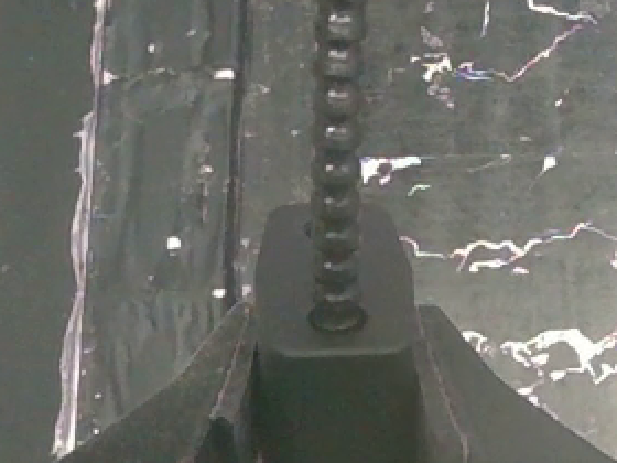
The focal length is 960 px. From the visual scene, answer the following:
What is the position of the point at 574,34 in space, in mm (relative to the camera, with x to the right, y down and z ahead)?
(110, -81, 386)

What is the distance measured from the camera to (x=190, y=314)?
0.407 m

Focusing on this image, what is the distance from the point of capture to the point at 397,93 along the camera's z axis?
0.399 m

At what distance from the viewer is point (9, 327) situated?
1.377 ft

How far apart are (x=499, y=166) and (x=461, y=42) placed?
0.182ft

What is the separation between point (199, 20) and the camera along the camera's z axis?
42.8 centimetres

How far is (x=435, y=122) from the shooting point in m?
0.393

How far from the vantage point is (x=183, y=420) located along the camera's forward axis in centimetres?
10.2

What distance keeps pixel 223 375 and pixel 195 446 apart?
0.023m

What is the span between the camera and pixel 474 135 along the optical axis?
0.388 metres

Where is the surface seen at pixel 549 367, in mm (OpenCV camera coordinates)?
(94, 52, 367)

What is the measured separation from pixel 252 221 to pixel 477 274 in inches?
3.86

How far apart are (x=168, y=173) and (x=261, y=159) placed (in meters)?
0.041

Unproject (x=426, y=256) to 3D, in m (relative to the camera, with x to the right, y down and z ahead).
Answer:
(0.048, 0.010, 0.385)

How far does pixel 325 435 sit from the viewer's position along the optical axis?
0.389 ft

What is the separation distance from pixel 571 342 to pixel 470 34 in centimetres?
13.3

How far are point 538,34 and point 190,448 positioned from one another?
1.088ft

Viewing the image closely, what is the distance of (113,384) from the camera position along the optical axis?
0.408m
